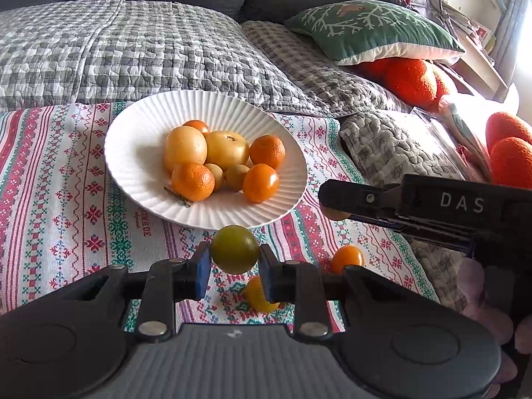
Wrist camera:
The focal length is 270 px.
- open gripper how much for the orange tomato-like fruit at pixel [261, 181]?
a) 3.6cm b) 0.8cm c) 1.7cm d) 0.4cm
- a
- please estimate depth for the green fruit at pixel [234, 247]
a) 8.9cm b) 14.1cm
- b
- Tell me how far it is between the patterned red-and-green cloth at pixel [39, 217] and the orange tomato-like fruit at pixel [261, 181].
a) 21.0cm b) 10.1cm
- a
- Give an estimate of the distance between the green fruit at pixel [234, 247] and the white fluted plate at pixel [135, 139].
a) 37.7cm b) 9.2cm c) 18.6cm
- c
